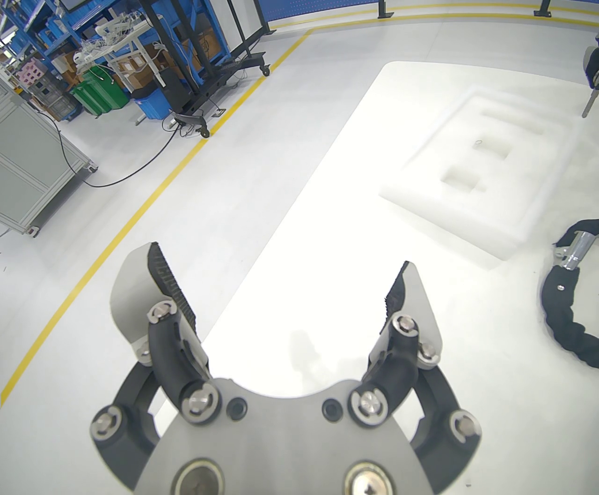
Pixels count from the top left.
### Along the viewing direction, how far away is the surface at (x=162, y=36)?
About 67.2 inches

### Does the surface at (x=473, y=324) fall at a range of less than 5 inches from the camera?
No

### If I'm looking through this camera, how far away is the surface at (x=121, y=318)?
About 3.4 inches

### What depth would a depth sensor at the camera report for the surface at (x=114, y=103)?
About 123.5 inches

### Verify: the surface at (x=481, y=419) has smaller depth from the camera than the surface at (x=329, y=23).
Yes

